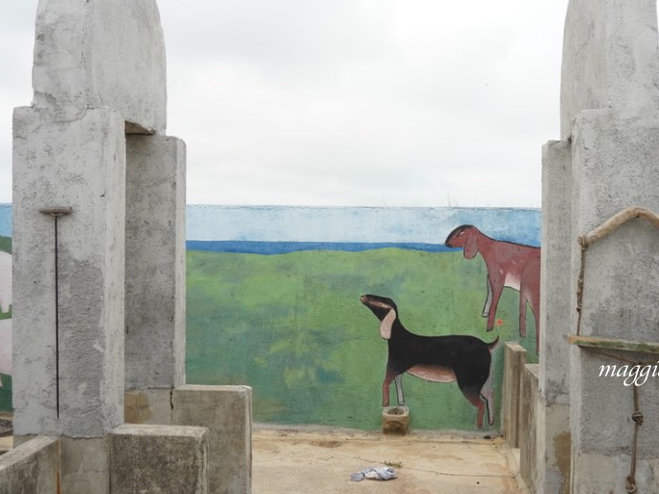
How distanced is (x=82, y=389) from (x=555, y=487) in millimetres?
3225

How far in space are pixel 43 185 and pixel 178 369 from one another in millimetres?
2026

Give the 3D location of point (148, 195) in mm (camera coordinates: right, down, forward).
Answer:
(-1368, -388, 5758)

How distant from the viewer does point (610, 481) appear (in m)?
3.92

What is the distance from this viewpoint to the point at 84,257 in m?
4.37

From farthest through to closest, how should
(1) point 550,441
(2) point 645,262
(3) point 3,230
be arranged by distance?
(3) point 3,230
(1) point 550,441
(2) point 645,262

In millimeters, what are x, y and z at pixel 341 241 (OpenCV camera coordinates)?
(164, -75, 9781)

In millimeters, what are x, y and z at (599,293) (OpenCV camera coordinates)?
(1479, 254, 3958)

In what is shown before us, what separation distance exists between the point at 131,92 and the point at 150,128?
445mm

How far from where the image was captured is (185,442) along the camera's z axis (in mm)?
4272

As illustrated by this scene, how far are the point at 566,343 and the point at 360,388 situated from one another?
15.2 feet

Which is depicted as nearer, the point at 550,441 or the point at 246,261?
the point at 550,441

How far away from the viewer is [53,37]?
447cm

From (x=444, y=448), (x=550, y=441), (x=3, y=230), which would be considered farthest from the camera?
(x=3, y=230)

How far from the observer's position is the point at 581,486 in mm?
3935

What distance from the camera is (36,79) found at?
14.7ft

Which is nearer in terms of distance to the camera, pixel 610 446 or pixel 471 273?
pixel 610 446

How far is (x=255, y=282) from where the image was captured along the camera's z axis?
9.85 meters

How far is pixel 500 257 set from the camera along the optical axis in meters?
9.45

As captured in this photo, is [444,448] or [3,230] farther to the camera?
[3,230]

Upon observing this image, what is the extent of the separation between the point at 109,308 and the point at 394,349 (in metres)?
5.61

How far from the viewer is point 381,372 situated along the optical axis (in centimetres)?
952

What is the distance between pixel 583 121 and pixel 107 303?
2899 millimetres
